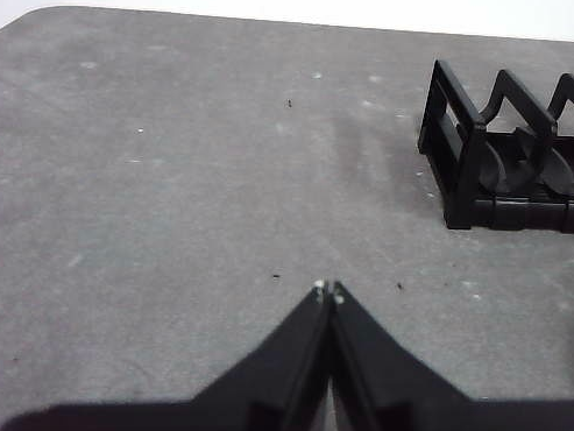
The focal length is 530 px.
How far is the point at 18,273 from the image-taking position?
0.31 m

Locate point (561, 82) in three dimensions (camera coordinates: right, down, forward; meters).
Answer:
(0.221, -0.107, 0.408)

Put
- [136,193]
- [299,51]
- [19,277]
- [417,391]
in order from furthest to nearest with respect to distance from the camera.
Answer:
[299,51]
[136,193]
[19,277]
[417,391]

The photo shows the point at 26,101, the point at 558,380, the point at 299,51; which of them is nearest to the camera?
the point at 558,380

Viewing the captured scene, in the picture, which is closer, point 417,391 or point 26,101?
point 417,391

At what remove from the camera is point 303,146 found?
1.448ft

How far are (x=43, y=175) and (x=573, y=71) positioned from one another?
59.9 centimetres

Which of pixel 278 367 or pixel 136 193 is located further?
pixel 136 193

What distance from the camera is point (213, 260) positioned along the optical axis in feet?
1.05

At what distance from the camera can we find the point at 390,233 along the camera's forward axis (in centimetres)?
35.0

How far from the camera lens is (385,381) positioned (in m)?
0.08

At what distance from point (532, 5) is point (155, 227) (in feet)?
2.10

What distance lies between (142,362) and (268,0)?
59.7cm

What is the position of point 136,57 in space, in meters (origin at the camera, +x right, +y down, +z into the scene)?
(-0.162, -0.172, 0.585)

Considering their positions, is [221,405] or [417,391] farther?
[417,391]

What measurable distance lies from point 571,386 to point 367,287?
4.51 inches

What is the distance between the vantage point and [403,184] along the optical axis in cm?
40.1

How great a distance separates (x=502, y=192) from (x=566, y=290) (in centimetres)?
7.6

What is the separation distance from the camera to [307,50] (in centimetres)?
64.2

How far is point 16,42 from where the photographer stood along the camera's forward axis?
1.980 ft

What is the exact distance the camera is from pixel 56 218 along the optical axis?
0.35 meters

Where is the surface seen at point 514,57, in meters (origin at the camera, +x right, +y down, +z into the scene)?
(0.294, -0.205, 0.661)

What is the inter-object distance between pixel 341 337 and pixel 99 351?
0.20 m
